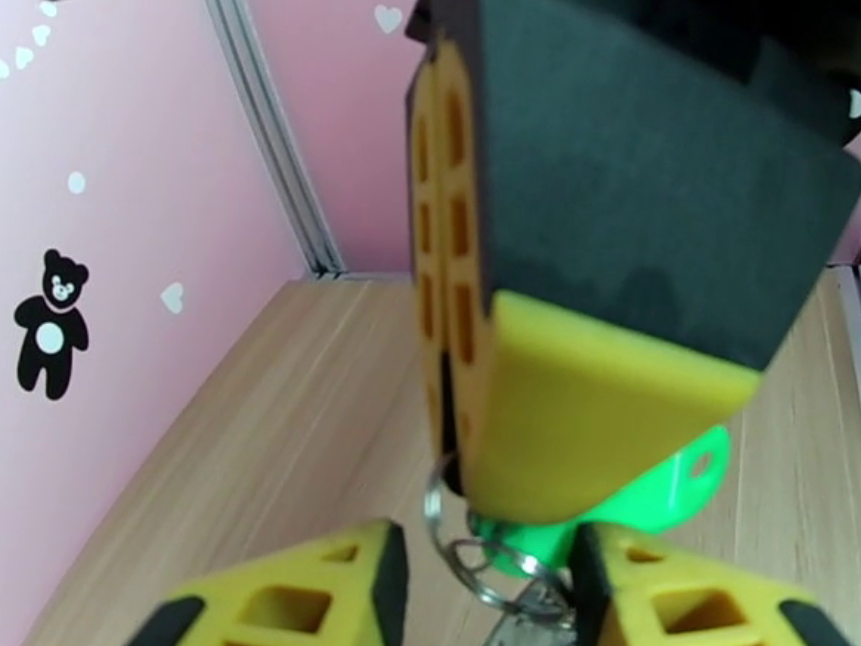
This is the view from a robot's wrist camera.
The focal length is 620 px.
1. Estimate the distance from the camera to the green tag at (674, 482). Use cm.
About 9.3 cm.
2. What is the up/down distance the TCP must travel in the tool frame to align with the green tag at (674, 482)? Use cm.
Up: 0.7 cm.
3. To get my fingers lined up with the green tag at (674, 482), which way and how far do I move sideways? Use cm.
Right: 2.8 cm.
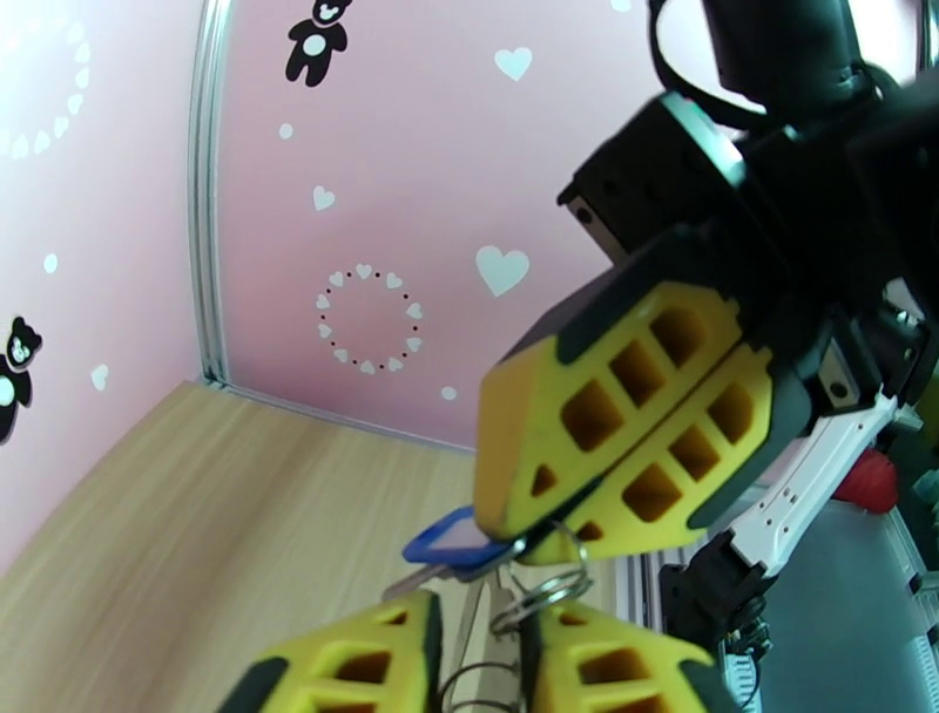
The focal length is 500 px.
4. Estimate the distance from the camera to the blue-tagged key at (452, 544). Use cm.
About 10.1 cm.
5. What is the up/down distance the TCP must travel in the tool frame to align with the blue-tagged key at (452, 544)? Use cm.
Up: 0.4 cm.
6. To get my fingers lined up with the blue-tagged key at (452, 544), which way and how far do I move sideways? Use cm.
Left: 0.8 cm.
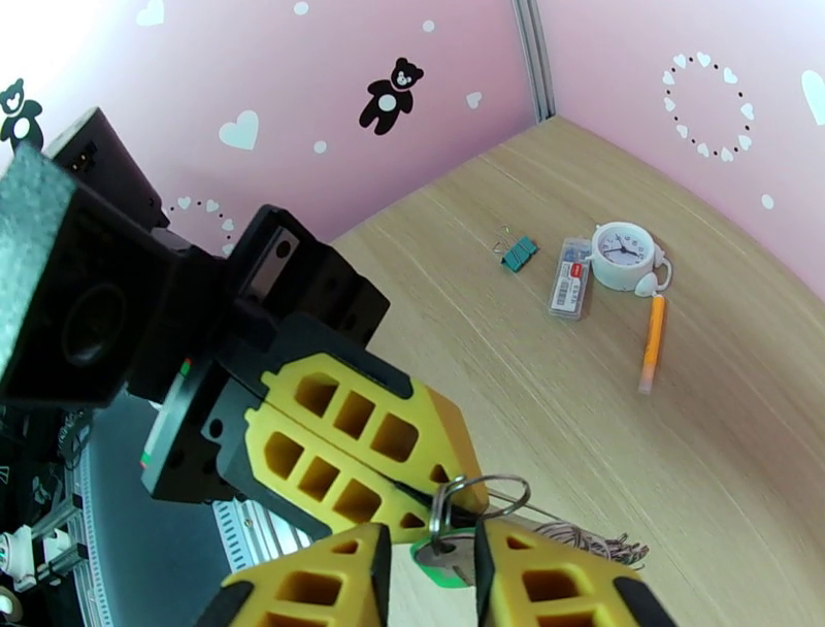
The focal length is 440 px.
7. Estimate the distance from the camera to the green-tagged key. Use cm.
About 10.3 cm.
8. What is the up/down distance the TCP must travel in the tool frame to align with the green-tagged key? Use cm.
Down: 2.0 cm.
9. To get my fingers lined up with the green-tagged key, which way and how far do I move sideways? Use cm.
Right: 0.3 cm.
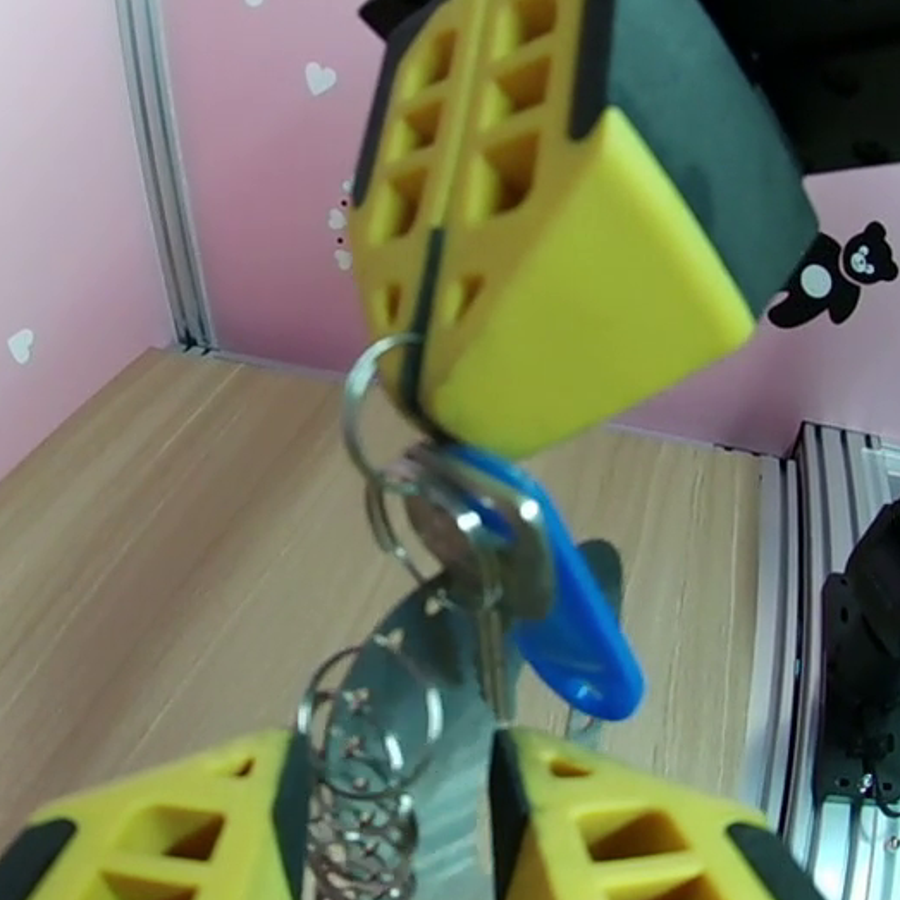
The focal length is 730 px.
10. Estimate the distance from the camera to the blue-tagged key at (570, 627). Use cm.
About 8.8 cm.
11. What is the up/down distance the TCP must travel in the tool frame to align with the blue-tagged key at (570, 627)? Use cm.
Up: 1.8 cm.
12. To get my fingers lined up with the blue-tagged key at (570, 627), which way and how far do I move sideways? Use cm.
Right: 2.0 cm.
